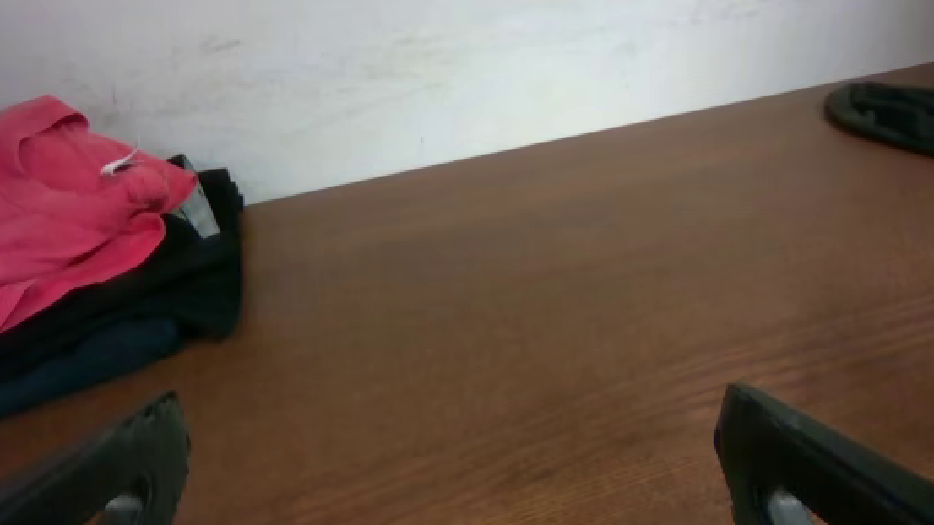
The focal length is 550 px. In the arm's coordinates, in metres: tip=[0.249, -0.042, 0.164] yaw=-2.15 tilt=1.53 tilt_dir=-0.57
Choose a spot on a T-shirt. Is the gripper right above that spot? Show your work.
T-shirt: at (36, 227)
Where the gripper would land: below the image
Error right in the image ≈ -0.291 m
Error up in the image ≈ 0.249 m
Image right, in the arm's axes = (cos(yaw), sin(yaw)) = (cos(-2.15), sin(-2.15)) = (-0.547, -0.837)
Image up, in the arm's axes = (-sin(yaw), cos(yaw)) = (0.837, -0.547)
Move = error right · image right + error up · image up = -0.291 · (-0.547, -0.837) + 0.249 · (0.837, -0.547) = (0.368, 0.107) m
Goal = tip + move = (0.249, -0.042) + (0.368, 0.107) = (0.617, 0.065) m
Length of the move = √(0.368² + 0.107²) = 0.383 m
Lined up (within 0.02 m)? 0.383 ≥ 0.02, so no
